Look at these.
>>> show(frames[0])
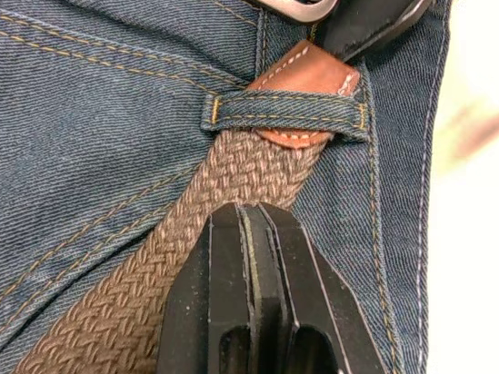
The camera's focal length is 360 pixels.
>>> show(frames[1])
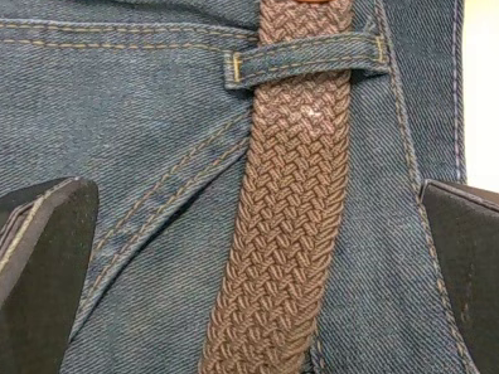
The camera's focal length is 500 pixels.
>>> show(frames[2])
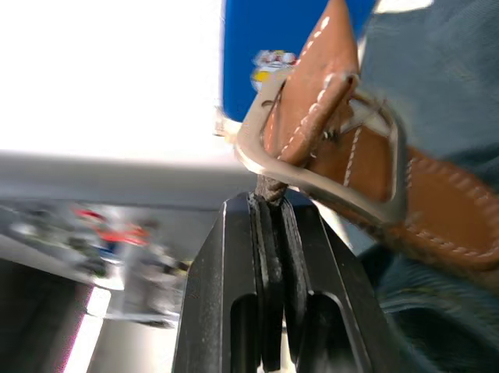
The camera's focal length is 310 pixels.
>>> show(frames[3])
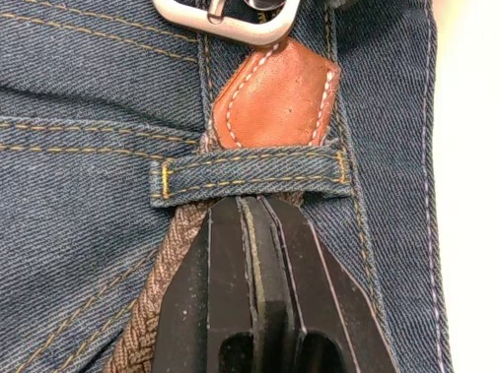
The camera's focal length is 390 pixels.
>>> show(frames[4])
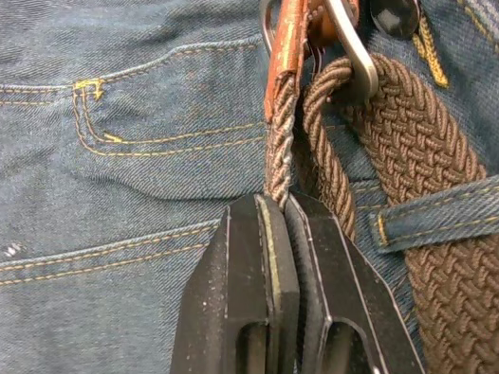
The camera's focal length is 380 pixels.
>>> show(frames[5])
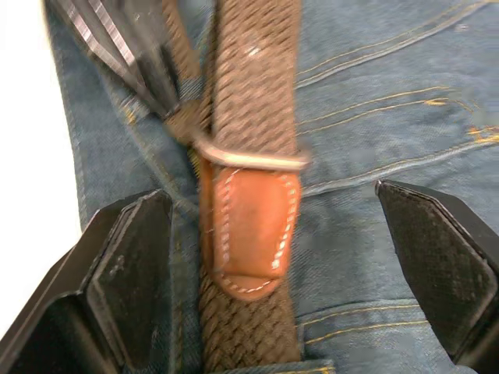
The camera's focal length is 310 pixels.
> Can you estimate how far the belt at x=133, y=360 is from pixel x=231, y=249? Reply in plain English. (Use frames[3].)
Measured in 3D, the distance from pixel x=231, y=249 to the belt at x=133, y=360 is 1.1 inches.
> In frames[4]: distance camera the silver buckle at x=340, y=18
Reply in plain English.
Along the camera's viewing axis, the silver buckle at x=340, y=18 is 3.4 inches out.
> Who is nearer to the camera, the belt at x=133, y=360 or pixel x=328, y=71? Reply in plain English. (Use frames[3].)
Of the belt at x=133, y=360 and pixel x=328, y=71, the one in front from the camera's view is the belt at x=133, y=360.
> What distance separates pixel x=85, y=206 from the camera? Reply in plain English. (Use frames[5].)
The camera sees pixel x=85, y=206 at a depth of 5.1 inches.
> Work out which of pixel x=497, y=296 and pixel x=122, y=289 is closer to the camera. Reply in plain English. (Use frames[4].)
Of pixel x=497, y=296 and pixel x=122, y=289, the lower depth value goes to pixel x=497, y=296.
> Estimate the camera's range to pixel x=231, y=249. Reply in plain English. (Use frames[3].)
From where the picture was taken, pixel x=231, y=249 is about 2.7 inches away.
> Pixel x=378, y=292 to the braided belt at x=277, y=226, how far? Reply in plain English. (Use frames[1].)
The estimated distance from the braided belt at x=277, y=226 to pixel x=378, y=292 is 1.3 inches.
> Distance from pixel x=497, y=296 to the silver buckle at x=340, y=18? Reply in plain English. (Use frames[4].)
As the crow flies, the silver buckle at x=340, y=18 to pixel x=497, y=296 is 2.8 inches.
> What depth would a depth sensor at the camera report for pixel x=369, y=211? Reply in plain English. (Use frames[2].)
The camera depth at pixel x=369, y=211 is 2.7 inches.
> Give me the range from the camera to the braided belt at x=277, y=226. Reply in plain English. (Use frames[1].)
The braided belt at x=277, y=226 appears at a camera distance of 5.5 inches.
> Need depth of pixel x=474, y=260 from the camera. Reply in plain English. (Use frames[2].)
The camera's distance to pixel x=474, y=260 comes out to 3.3 inches.
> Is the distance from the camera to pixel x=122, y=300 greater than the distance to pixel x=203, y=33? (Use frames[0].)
Nope.
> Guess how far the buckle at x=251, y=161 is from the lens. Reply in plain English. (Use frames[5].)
The distance from the camera to the buckle at x=251, y=161 is 4.1 inches.
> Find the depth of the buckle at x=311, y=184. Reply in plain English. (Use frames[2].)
The depth of the buckle at x=311, y=184 is 2.6 inches.
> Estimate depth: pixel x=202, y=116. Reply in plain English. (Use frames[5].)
The camera sees pixel x=202, y=116 at a depth of 4.7 inches.
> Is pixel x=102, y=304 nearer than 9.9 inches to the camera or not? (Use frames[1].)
Yep.
